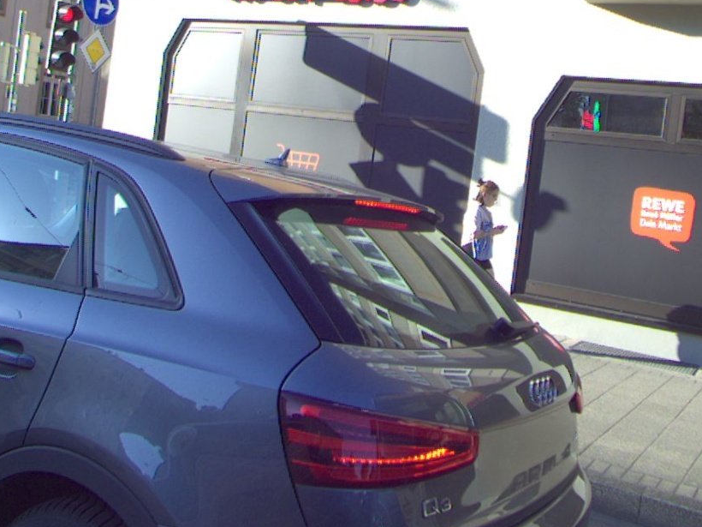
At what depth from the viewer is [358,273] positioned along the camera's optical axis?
292cm

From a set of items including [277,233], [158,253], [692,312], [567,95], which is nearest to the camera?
[277,233]

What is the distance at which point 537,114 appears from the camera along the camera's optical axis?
9413 mm

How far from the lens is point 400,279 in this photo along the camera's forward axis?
2671mm

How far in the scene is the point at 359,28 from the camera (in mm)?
10504

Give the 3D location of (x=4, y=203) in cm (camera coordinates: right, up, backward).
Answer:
(-117, 20, -283)

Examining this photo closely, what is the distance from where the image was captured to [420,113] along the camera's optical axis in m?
10.2

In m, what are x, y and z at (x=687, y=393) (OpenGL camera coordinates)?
(2.90, -1.07, -7.41)

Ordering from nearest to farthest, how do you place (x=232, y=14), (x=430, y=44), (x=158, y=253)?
1. (x=158, y=253)
2. (x=430, y=44)
3. (x=232, y=14)

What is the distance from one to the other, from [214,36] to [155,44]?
1027 millimetres

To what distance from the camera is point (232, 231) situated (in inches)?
82.0

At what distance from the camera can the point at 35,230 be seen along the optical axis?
2.87 meters

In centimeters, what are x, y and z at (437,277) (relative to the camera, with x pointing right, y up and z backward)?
(28, -4, -275)

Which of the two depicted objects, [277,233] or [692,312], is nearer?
[277,233]

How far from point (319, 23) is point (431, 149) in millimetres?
2276

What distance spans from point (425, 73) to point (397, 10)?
837mm

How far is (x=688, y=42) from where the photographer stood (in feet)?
28.2

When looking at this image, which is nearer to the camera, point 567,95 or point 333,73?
point 567,95

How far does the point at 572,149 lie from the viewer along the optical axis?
928 centimetres

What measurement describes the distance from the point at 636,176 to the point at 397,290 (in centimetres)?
680

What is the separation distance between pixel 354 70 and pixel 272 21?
1.42 m

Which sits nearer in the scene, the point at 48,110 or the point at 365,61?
the point at 365,61

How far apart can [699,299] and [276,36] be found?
242 inches
